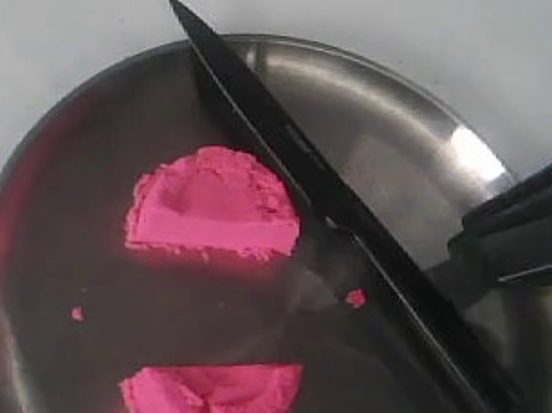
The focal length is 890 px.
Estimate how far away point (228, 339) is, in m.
0.367
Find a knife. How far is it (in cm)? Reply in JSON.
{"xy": [477, 386], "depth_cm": 37.3}
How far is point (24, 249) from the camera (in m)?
0.353
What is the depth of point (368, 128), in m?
0.416
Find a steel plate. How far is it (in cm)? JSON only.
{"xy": [47, 256], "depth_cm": 35.8}
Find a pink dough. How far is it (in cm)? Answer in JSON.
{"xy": [165, 397], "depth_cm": 32.4}
